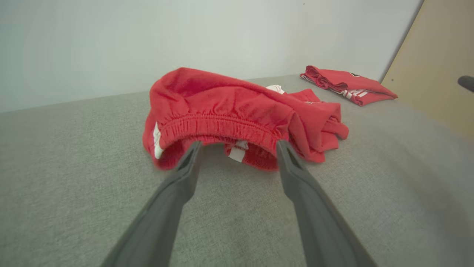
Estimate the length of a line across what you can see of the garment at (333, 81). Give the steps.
Physical size ≈ 21.5 cm
Edge pixels: (304, 72), (386, 99)
Size in the image = √((386 − 304)² + (99 − 72)²) = 86 px
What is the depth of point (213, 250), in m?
0.140
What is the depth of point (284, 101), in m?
0.174
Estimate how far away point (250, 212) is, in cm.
16.7
